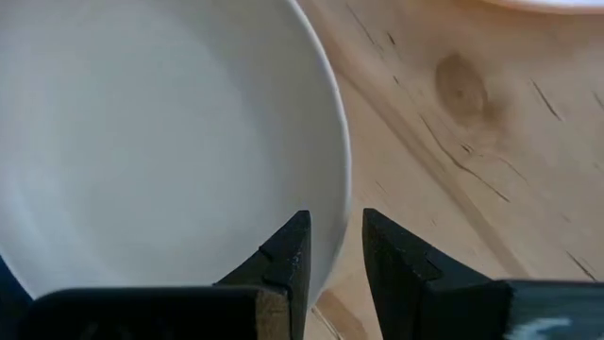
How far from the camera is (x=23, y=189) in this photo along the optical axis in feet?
0.55

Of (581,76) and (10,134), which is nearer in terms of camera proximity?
(581,76)

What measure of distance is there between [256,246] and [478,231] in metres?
0.10

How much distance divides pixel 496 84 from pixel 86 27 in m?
0.19

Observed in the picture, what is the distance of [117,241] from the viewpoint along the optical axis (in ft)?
0.56

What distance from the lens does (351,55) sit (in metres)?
0.13

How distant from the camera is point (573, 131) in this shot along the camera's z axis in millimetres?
112

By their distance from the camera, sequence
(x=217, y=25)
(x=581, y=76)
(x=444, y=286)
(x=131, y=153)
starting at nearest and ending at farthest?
(x=444, y=286) < (x=581, y=76) < (x=217, y=25) < (x=131, y=153)

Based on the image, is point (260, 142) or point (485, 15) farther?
point (260, 142)

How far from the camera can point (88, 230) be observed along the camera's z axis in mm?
171

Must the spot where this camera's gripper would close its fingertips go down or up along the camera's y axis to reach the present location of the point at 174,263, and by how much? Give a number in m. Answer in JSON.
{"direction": "down", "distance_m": 0.032}

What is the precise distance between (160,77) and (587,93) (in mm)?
177

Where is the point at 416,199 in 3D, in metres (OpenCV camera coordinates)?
(0.047, 0.012, 0.131)

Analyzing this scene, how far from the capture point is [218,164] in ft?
0.49

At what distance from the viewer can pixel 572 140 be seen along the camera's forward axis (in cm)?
11.3

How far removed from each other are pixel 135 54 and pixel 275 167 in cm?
8.9

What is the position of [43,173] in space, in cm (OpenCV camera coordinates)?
(-14.6, 0.1, 16.8)

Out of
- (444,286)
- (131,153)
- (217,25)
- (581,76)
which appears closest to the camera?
(444,286)

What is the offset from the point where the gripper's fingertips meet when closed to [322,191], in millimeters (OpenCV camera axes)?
(-4, -9, 26)

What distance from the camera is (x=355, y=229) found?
14.1 cm

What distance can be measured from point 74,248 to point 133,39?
120mm

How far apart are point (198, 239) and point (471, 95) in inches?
5.60

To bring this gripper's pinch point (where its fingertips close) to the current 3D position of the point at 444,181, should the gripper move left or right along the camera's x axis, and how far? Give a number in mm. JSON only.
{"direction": "right", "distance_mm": 46}

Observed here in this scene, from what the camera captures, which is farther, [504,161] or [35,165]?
[35,165]

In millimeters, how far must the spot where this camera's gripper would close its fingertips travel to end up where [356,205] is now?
32

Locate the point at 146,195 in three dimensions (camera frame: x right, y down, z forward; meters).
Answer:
(-0.085, 0.013, 0.161)

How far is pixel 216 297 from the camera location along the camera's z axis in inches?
1.35
